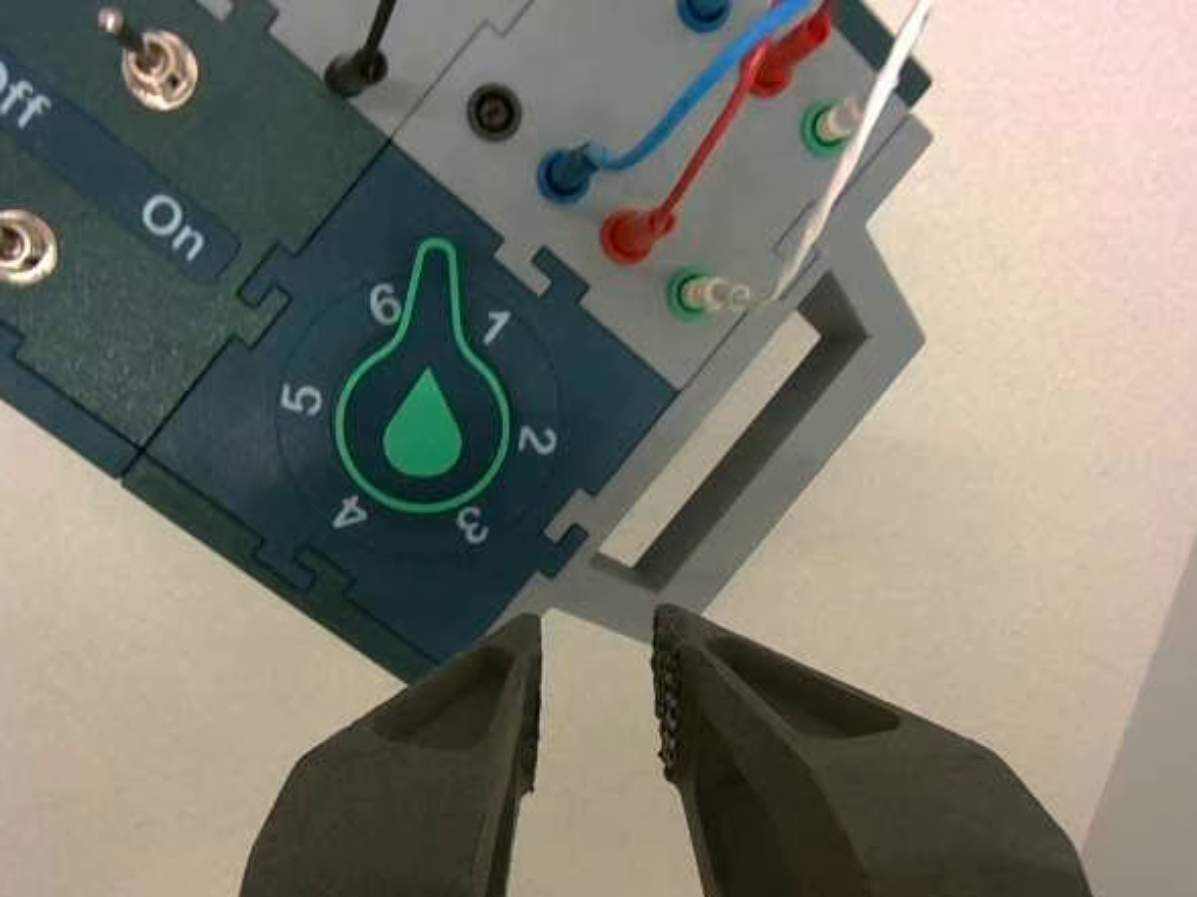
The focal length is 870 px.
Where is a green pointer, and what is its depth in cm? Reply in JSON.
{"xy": [424, 420], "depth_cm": 20.6}
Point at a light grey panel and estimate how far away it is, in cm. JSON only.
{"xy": [607, 112], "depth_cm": 22.0}
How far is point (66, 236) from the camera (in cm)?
20.4
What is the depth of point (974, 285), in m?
0.339
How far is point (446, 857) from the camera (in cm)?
7.0
